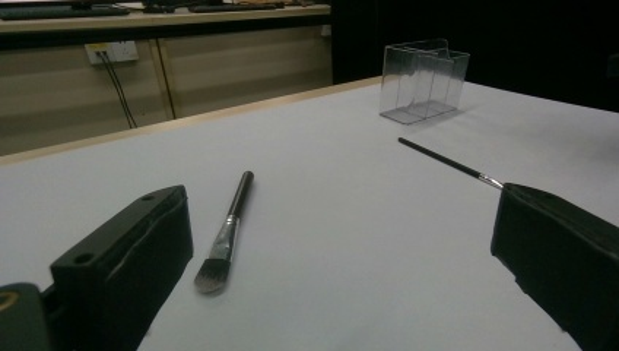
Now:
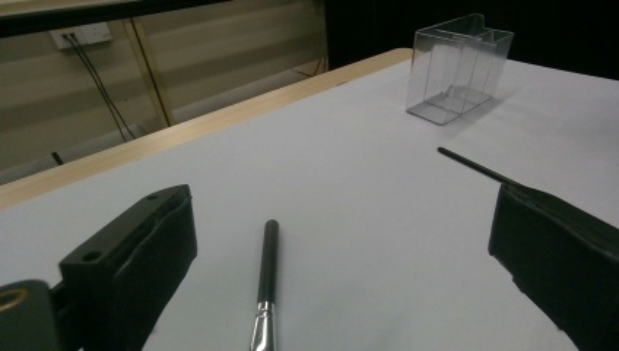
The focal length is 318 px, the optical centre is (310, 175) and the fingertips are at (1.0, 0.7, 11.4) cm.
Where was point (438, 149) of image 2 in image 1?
[399, 140]
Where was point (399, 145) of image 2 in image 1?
[368, 136]
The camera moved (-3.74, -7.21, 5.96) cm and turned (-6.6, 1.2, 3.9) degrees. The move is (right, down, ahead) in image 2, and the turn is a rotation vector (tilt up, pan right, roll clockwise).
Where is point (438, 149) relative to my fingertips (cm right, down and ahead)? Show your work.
Match in image 1: (399, 140)
Lens distortion: small
Corrected for the turn = (399, 140) rotated by (6.6, -1.2, -3.9) degrees = (390, 97)
Disparity in y = 97 - 149 = -52 px
Pixels from centre = 97 - 175 = -78 px
Depth = (focal length * move down - pixels from centre * move ahead) / disparity = (318 * (-7.21) - (-78) * 5.96) / (-52) = (-2292.78 - (-464.88)) / (-52) = -1827.9 / (-52) = 35.2 cm
Right of the camera = (x - centre x) * depth / focal length = (438 - 310) * 35.2 / 318 = 14.2 cm
Down from the camera = (y - centre y) * depth / focal length = (149 - 175) * 35.2 / 318 = -2.9 cm
Offset = (right, down, depth) - fingertips = (14.2, -2.9, 35.2) - (1.0, 0.7, 11.4) = (13.2, -3.6, 23.8) cm
Would the fingertips close on that exact spot? no
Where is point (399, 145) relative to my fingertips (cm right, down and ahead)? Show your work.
Match in image 1: (368, 136)
Lens distortion: small
Corrected for the turn = (368, 136) rotated by (6.6, -1.2, -3.9) degrees = (358, 95)
Disparity in y = 95 - 145 = -50 px
Pixels from centre = 95 - 175 = -80 px
Depth = (focal length * move down - pixels from centre * move ahead) / disparity = (318 * (-7.21) - (-80) * 5.96) / (-50) = (-2292.78 - (-476.8)) / (-50) = -1815.98 / (-50) = 36.3 cm
Right of the camera = (x - centre x) * depth / focal length = (399 - 310) * 36.3 / 318 = 10.2 cm
Down from the camera = (y - centre y) * depth / focal length = (145 - 175) * 36.3 / 318 = -3.4 cm
Offset = (right, down, depth) - fingertips = (10.2, -3.4, 36.3) - (1.0, 0.7, 11.4) = (9.2, -4.1, 24.9) cm
Would the fingertips close on that exact spot? no
